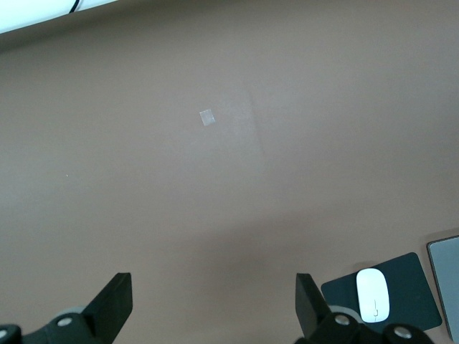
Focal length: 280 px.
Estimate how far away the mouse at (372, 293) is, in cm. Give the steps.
True size ~ 10.9 cm
Endpoints: (370, 268), (376, 322)
Apparent size = sqrt((376 - 370)**2 + (322 - 268)**2) = 54 px
Distance from the camera = focal length * true size / apparent size = 280 * 10.9 / 54 = 56.5 cm
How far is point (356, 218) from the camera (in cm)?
56.4
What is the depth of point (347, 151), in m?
0.559
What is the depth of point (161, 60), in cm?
57.2
